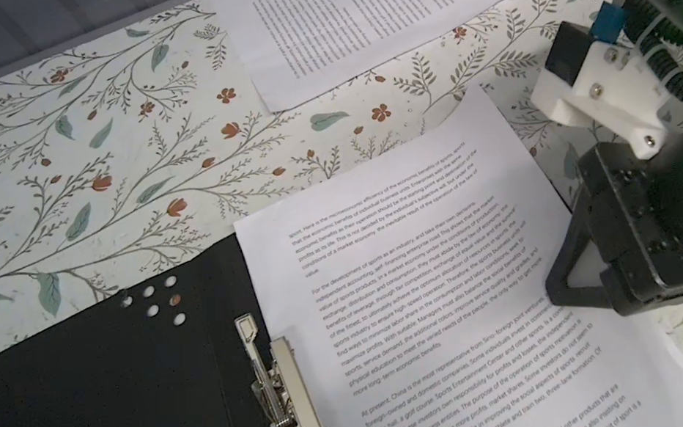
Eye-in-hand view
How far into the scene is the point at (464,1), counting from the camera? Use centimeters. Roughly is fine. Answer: 46 centimeters
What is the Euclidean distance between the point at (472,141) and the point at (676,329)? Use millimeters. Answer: 189 millimeters
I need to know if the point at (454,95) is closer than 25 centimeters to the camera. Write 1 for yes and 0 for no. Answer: 0
